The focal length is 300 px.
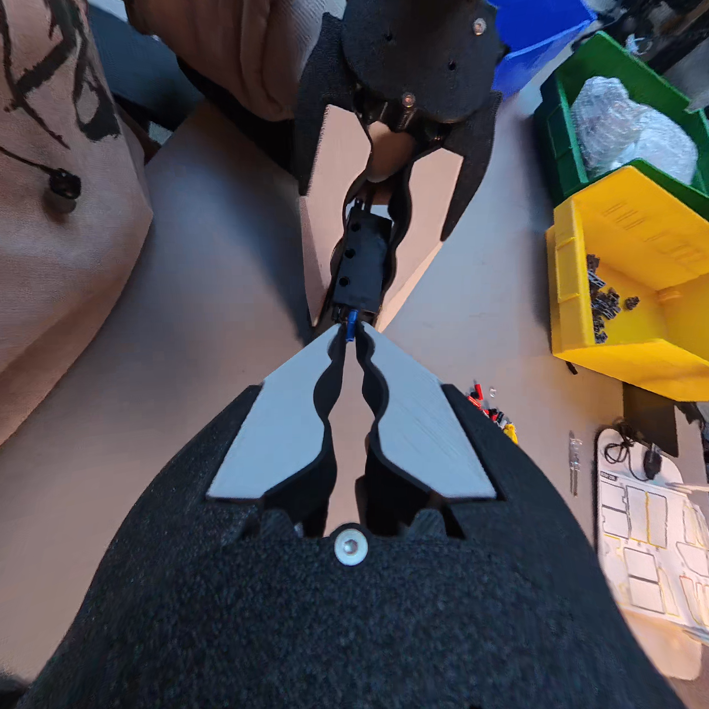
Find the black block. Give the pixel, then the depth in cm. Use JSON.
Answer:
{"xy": [360, 264], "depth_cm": 15.4}

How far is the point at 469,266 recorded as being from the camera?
13.48 inches

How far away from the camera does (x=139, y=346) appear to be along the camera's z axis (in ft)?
0.654

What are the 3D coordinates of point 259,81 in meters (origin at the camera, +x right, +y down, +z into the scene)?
(-0.074, -0.211, 0.229)

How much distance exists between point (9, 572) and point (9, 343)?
11.9 centimetres

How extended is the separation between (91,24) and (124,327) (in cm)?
35.3

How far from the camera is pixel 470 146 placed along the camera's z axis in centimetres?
14.6

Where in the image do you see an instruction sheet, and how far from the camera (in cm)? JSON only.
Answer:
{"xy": [652, 537], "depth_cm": 32.4}

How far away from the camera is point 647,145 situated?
0.433m

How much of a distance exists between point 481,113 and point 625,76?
54.4 centimetres

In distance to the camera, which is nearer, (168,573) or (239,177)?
(168,573)

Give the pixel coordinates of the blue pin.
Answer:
(350, 326)

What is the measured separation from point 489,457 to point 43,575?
0.233 m

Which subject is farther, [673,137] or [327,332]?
[673,137]

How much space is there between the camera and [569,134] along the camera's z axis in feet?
1.337

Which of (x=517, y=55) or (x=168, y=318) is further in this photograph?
(x=517, y=55)

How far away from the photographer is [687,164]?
1.484 feet

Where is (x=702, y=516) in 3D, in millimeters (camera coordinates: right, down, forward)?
(420, 196, 360)

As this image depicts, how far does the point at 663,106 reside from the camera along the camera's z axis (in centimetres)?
48.6

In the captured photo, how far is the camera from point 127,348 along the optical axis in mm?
197
